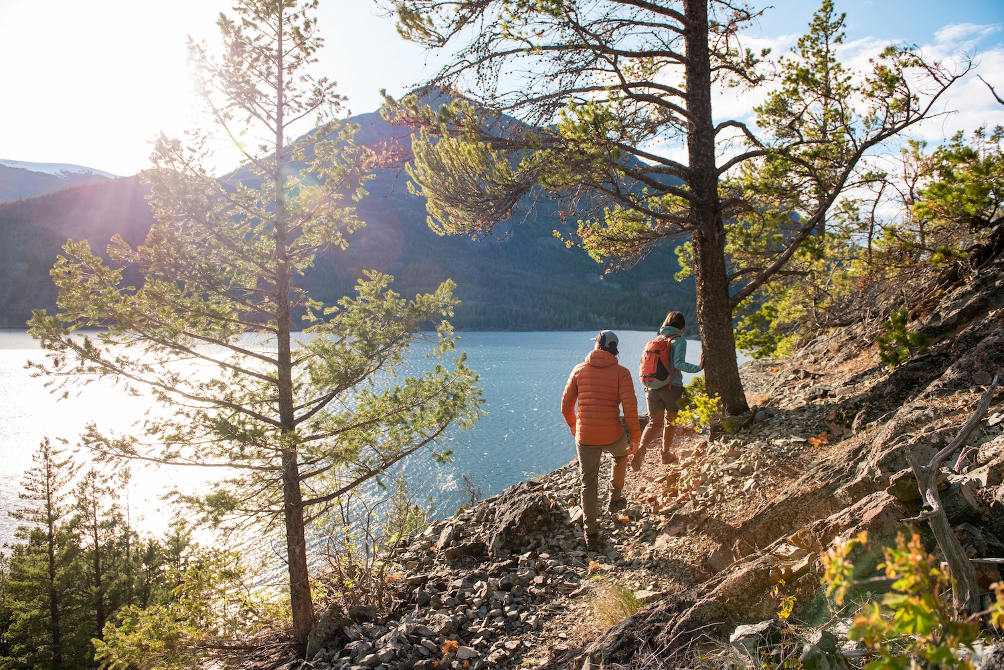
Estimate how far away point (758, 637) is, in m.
2.47
